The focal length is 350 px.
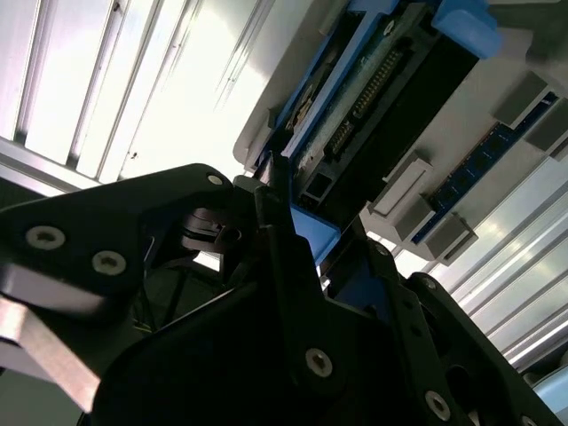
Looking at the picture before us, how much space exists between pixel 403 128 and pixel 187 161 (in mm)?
206

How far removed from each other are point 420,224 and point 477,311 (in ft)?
0.542

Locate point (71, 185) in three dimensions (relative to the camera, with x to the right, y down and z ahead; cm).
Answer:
(-17.5, -2.1, 29.0)

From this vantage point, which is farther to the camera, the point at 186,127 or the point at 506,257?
the point at 506,257

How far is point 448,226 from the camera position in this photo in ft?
0.961

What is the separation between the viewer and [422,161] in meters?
0.258

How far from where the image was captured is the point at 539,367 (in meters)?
0.402

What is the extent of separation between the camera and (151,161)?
0.918ft

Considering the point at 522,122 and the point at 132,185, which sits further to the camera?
the point at 522,122

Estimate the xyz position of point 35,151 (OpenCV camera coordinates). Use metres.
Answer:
(-0.195, -0.048, 0.275)

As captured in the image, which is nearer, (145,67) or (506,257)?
(145,67)

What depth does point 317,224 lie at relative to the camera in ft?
0.394

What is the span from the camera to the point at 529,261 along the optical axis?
33.1cm

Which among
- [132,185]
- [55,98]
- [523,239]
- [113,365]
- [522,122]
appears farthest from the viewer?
[523,239]

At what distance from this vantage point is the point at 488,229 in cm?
31.2

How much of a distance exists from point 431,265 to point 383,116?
263 mm

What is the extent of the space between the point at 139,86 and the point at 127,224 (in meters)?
0.209

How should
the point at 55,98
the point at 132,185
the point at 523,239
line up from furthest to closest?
1. the point at 523,239
2. the point at 55,98
3. the point at 132,185

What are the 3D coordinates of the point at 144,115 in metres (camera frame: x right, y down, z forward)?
(-0.103, -0.071, 0.261)

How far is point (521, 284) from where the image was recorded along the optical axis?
1.134 feet

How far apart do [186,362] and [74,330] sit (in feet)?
0.068

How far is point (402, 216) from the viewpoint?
0.957 feet

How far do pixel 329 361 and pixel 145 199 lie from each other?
2.22 inches
